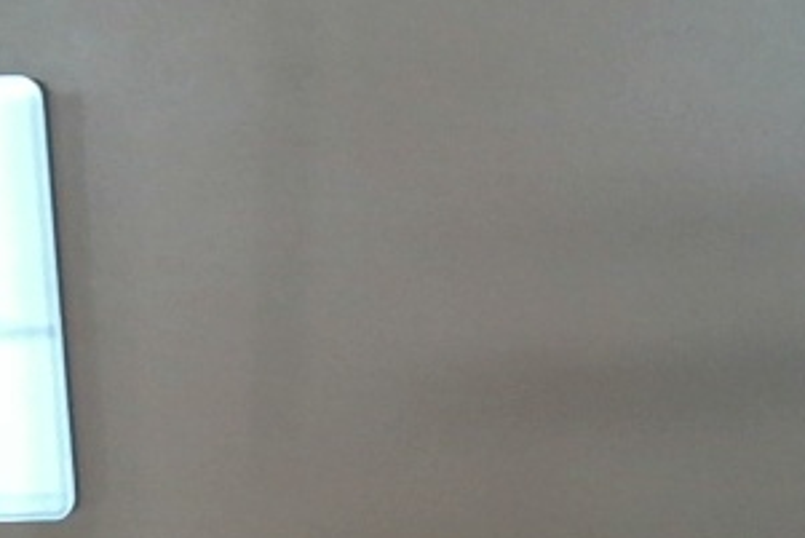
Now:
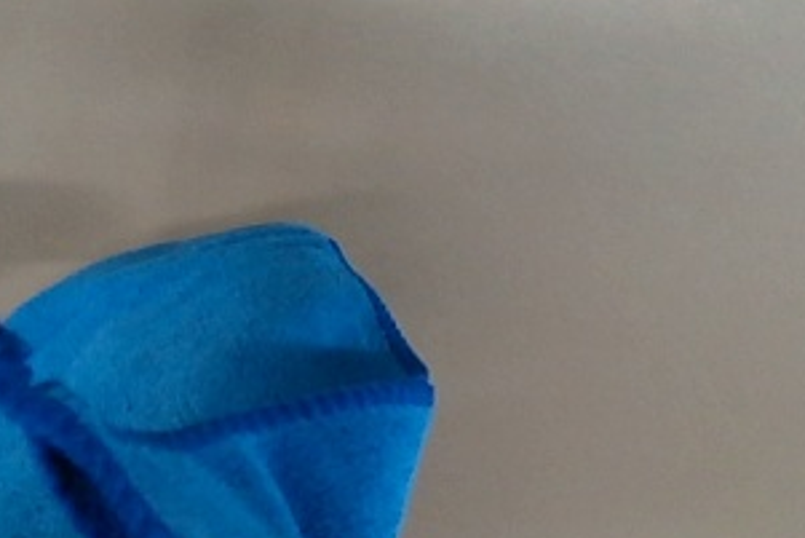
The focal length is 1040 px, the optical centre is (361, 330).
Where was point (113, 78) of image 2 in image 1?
[206, 228]
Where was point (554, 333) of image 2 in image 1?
[613, 395]
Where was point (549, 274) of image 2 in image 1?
[595, 342]
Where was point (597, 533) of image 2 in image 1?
out of view
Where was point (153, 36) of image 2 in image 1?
[230, 194]
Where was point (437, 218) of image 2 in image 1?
[479, 304]
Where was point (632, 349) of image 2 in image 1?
[698, 405]
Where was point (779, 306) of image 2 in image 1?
out of view
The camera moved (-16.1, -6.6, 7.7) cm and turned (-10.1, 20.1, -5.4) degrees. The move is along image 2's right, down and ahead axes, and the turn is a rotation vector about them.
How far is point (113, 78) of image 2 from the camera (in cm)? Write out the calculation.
Same point in image 1: (206, 228)
Lens distortion: small
Corrected for the turn = (206, 228) rotated by (10.1, -20.1, 5.4) degrees = (-198, -26)
Disparity in x = -198 - 113 = -311 px
Pixels from centre = -198 - 361 = -559 px
Depth = (focal length · move right - pixels from centre · move ahead) / disparity = (1040 · (-16.1) - (-559) · 7.7) / (-311) = (-16744 - (-4304.3)) / (-311) = -12439.7 / (-311) = 40.0 cm
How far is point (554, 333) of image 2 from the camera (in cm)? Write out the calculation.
Same point in image 1: (613, 395)
Lens distortion: small
Corrected for the turn = (613, 395) rotated by (10.1, -20.1, 5.4) degrees = (244, 216)
Disparity in x = 244 - 554 = -310 px
Pixels from centre = 244 - 361 = -117 px
Depth = (focal length · move right - pixels from centre · move ahead) / disparity = (1040 · (-16.1) - (-117) · 7.7) / (-310) = (-16744 - (-900.9)) / (-310) = -15843.1 / (-310) = 51.1 cm
